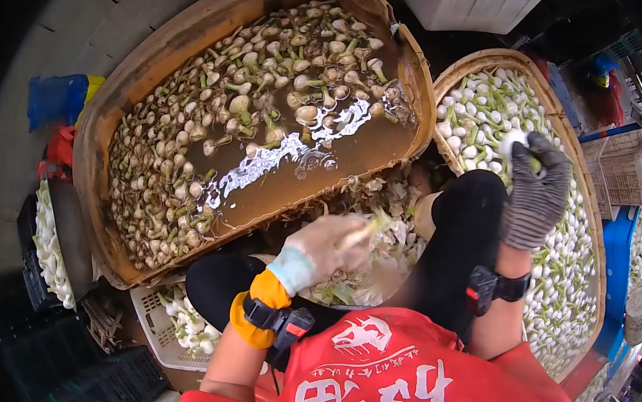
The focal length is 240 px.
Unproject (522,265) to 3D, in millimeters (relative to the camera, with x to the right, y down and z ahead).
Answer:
(234, 69, 191)

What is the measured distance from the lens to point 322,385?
186mm

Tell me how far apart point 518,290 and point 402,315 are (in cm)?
21.4

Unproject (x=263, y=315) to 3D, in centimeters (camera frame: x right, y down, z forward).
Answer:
(-7.7, 14.6, 27.5)

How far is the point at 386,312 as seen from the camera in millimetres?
369

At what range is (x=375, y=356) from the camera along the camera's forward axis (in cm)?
23.7

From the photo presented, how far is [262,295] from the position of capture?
0.280m

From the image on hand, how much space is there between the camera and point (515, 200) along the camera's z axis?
18.1 cm

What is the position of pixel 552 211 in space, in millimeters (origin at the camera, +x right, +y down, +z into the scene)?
(230, 3, 148)

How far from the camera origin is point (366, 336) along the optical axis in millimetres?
277

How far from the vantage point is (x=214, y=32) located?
59.9 cm

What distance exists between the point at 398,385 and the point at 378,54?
74.8 cm

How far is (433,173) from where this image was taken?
2.554 feet

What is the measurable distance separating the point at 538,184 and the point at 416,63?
450 mm

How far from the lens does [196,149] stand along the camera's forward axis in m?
0.635

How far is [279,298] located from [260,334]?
63 mm

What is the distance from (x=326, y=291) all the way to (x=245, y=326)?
44.8cm
